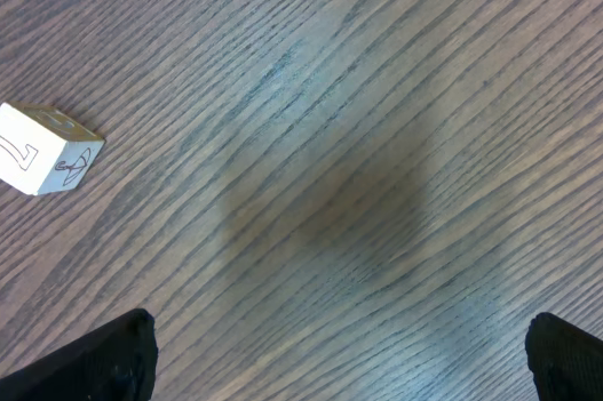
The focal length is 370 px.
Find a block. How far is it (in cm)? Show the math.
Location: (45, 149)
Edge pixels: (13, 186), (60, 112)
Apparent size = √((60 - 13)² + (186 - 112)²) = 88 px
True size ≈ 4.1 cm
Distance = focal length · true size / apparent size = 370 · 4.1 / 88 = 17.2 cm
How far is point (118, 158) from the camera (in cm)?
19.1
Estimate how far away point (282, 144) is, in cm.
19.4
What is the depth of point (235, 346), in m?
0.21
